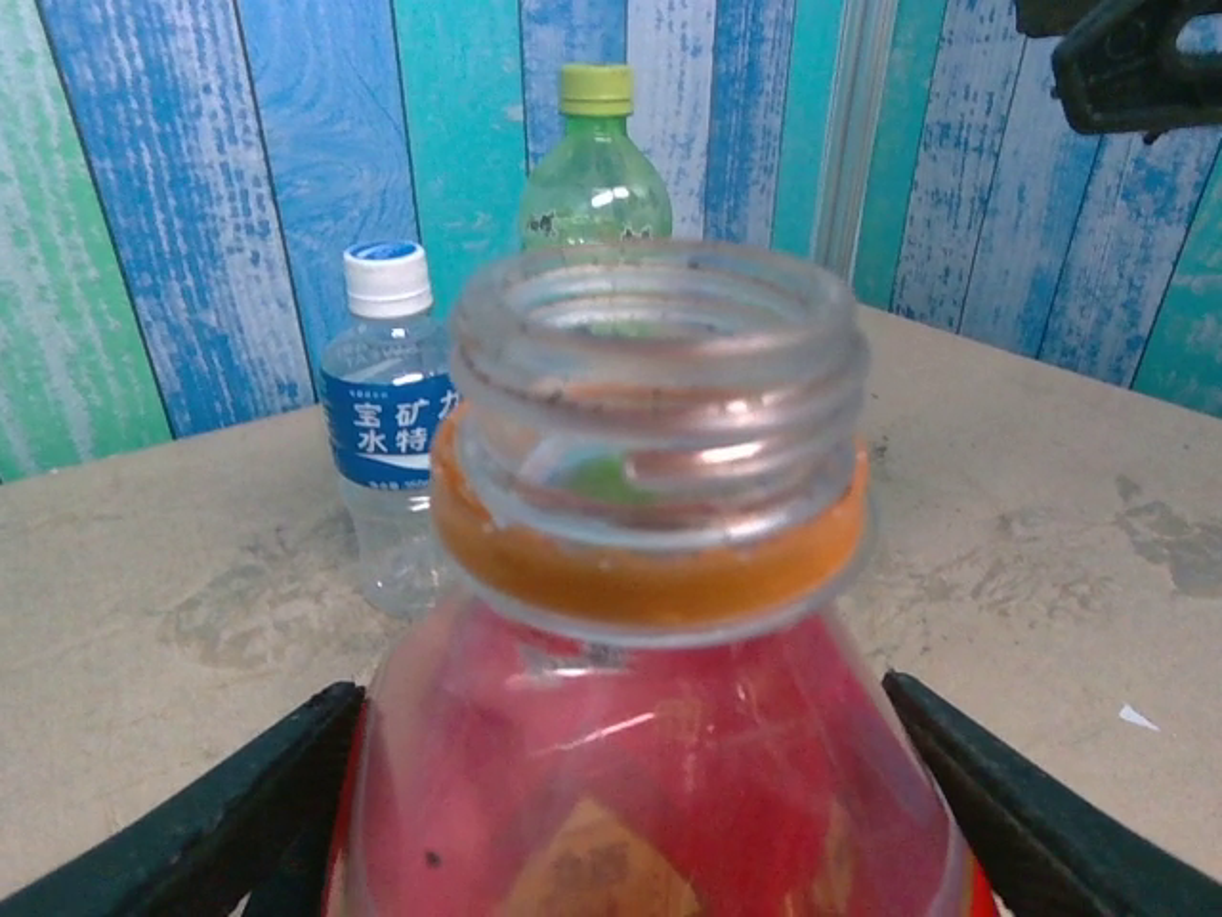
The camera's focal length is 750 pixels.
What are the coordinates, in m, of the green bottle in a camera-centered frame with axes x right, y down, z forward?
-0.007, -0.109, 0.300
